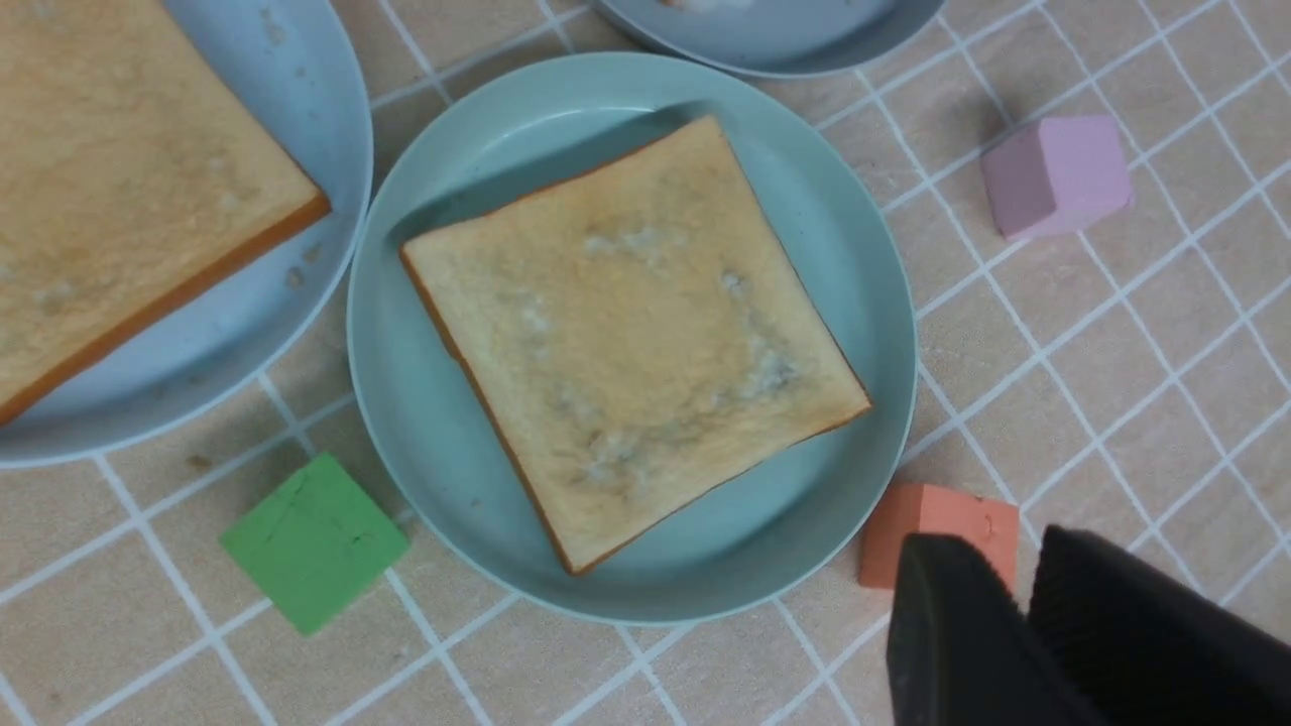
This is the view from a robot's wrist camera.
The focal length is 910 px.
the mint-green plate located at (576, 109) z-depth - 31.3 centimeters
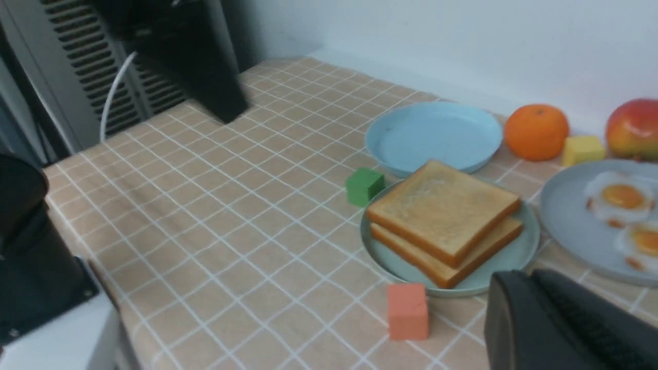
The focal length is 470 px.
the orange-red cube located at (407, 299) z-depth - 41.3 centimeters
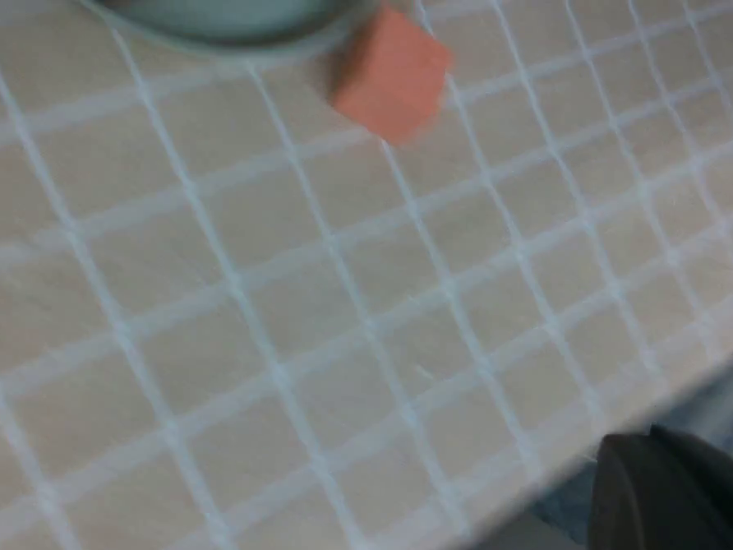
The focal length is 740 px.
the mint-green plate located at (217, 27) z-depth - 30.5 centimeters
